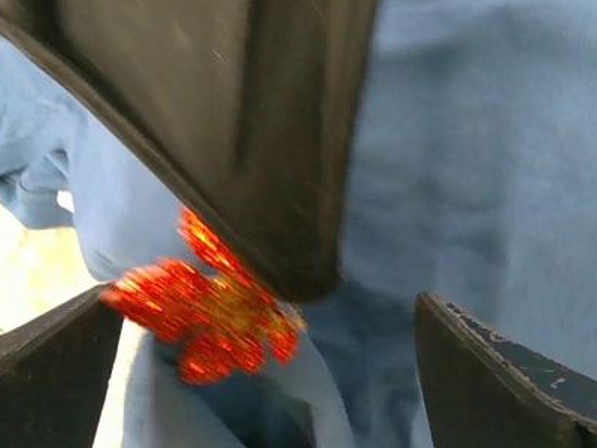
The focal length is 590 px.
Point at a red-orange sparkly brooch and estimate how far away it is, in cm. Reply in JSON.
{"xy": [223, 314], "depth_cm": 13.5}
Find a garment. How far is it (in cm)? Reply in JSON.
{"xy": [561, 160], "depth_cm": 24.3}
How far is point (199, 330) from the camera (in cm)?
13.5
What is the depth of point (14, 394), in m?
0.09
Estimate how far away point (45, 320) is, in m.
0.12
